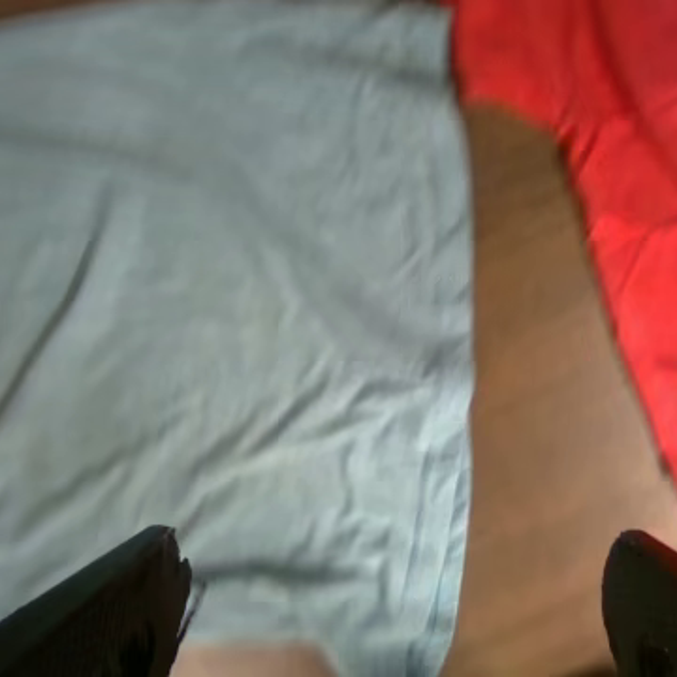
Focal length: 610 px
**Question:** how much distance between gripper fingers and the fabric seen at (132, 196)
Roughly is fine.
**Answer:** roughly 34 cm

